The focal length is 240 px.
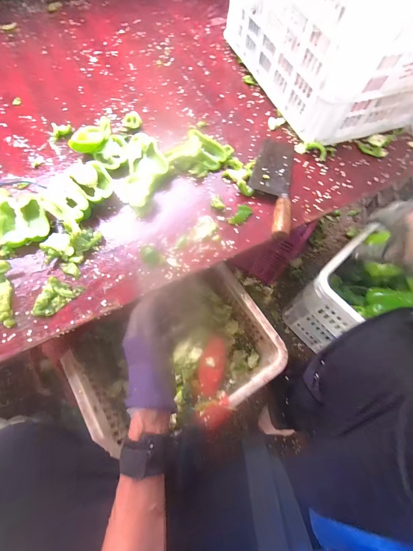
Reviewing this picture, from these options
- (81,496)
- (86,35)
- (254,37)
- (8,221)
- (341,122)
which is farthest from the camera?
(86,35)

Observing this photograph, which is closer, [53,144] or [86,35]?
[53,144]

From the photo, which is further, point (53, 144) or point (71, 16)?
point (71, 16)

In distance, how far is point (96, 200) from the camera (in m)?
0.45

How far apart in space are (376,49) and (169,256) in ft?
1.66

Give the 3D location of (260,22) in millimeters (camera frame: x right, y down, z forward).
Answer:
(123, -573, 530)

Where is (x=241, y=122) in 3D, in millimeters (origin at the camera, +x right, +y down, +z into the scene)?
(86, -372, 573)

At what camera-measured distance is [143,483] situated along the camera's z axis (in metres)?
0.25

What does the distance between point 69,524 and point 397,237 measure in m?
0.55

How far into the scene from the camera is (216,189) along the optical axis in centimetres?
49.2

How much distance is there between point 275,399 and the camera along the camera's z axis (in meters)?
0.55

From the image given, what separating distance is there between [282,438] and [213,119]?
74.4 centimetres

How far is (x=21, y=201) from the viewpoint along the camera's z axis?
440 millimetres

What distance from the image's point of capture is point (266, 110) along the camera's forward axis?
0.58 metres

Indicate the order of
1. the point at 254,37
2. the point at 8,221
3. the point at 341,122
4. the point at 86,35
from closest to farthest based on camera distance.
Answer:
the point at 8,221, the point at 341,122, the point at 254,37, the point at 86,35

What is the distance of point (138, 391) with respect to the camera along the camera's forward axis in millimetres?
279

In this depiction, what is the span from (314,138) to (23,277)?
2.078 feet

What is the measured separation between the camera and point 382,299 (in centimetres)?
55.4

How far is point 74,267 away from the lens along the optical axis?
41.9cm

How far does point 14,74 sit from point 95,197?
1.613 ft

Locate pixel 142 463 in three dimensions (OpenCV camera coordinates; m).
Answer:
(-0.066, 0.195, 0.253)

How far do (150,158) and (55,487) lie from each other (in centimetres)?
54.9

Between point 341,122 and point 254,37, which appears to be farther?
point 254,37
